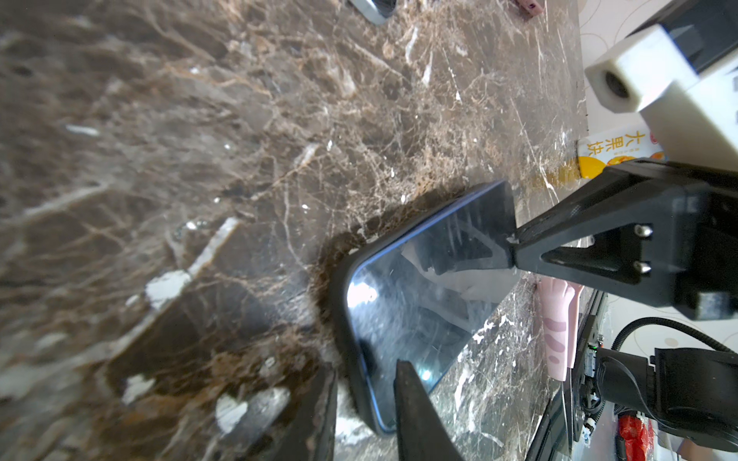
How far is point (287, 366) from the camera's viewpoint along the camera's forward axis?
0.088m

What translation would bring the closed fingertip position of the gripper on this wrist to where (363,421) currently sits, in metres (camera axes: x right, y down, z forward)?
(0.000, 0.024, 0.015)

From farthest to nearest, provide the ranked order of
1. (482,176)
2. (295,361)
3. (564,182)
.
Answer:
(564,182) > (482,176) > (295,361)

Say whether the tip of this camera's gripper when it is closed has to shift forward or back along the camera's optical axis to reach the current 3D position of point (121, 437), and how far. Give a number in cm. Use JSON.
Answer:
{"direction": "back", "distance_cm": 3.3}

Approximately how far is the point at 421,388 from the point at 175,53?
113 mm

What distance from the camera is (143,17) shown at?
6.6 centimetres

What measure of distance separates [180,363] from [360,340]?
53mm

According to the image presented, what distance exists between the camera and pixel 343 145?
0.352 feet

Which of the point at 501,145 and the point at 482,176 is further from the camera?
the point at 501,145

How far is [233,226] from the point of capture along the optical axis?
7.9 centimetres

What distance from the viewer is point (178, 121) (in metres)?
0.070

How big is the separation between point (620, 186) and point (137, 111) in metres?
0.239

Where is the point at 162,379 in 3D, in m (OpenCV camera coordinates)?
(-0.052, 0.036, 0.066)

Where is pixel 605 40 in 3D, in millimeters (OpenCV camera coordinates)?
(458, -341, 493)

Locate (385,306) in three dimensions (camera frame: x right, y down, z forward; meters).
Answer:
(0.008, 0.027, 0.100)

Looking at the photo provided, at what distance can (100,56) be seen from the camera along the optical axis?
61 millimetres

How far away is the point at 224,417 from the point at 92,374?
0.110 ft

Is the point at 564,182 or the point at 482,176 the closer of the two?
the point at 482,176

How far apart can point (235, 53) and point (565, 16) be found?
0.536 metres

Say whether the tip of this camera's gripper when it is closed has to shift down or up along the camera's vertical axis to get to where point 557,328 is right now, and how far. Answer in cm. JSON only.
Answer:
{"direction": "down", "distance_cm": 3.8}

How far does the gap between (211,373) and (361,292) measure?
0.050 metres

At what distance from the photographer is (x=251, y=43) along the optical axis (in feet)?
0.276

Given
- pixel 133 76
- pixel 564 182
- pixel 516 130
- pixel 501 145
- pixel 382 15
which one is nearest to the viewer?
pixel 133 76

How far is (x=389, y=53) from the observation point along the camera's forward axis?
0.128 m

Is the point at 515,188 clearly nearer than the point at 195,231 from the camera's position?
No

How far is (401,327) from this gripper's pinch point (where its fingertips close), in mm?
24

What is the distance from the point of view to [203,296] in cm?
7.3
